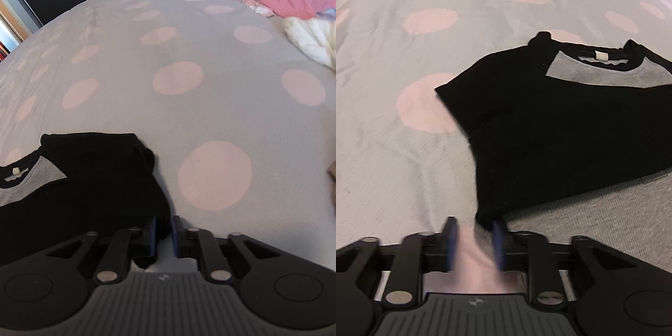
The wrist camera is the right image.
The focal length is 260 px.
which is deeper the spot at (x=530, y=239) or the black-and-grey shirt at (x=577, y=123)
a) the black-and-grey shirt at (x=577, y=123)
b) the spot at (x=530, y=239)
-> a
So is the spot at (x=574, y=196) further from the camera than 10 centimeters, would you say?
a) Yes
b) No
-> a
The spot at (x=486, y=17) — depth?
a) 30.1 centimeters
b) 14.1 centimeters
c) 64.3 centimeters
d) 137.2 centimeters
-> a
I need to know: is the spot at (x=464, y=243) nearer the camera than the spot at (x=429, y=255) is?
a) Yes
b) No
-> b
Taking depth into account, what's the distance between the spot at (x=486, y=17) and the black-and-grey shirt at (x=577, y=123)?
a) 20.4 centimeters
b) 37.5 centimeters
-> a
